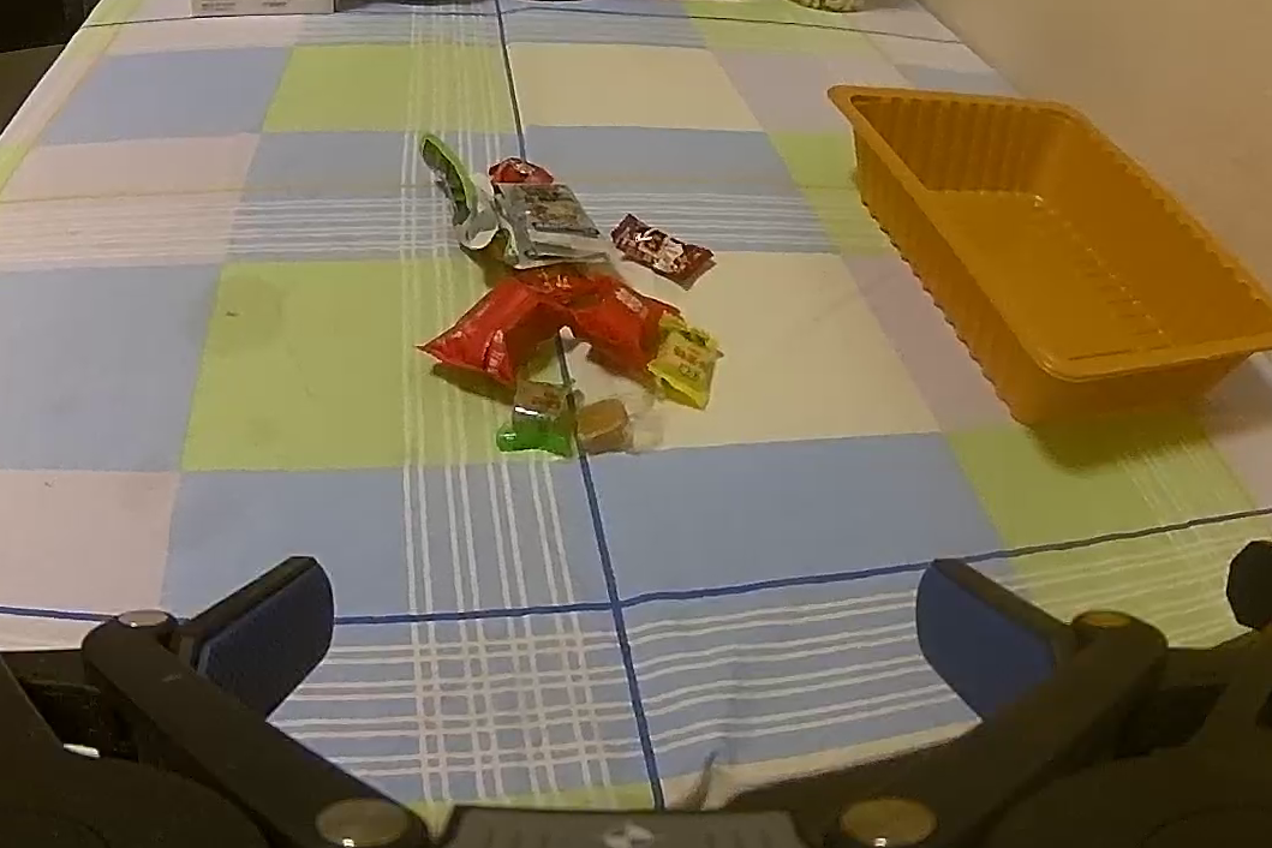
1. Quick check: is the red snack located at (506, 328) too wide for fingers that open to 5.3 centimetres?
No.
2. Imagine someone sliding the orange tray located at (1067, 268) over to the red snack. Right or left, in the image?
Left.
